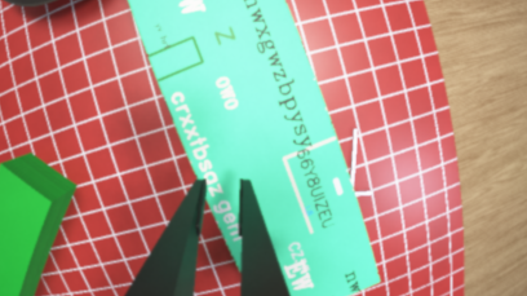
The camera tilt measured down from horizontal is 79 degrees.
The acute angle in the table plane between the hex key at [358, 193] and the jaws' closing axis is 89 degrees.
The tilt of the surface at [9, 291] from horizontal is 0 degrees.
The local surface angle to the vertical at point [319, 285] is 90 degrees.
